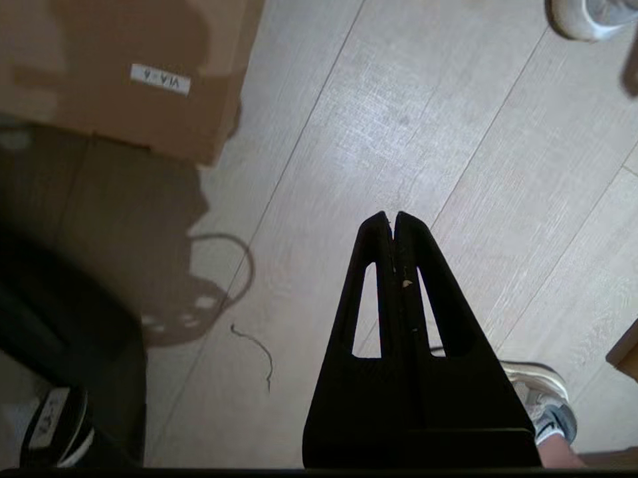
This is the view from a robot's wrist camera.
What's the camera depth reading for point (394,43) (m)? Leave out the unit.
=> 0.442
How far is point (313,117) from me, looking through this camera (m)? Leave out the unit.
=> 0.461
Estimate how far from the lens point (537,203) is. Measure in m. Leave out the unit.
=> 0.513
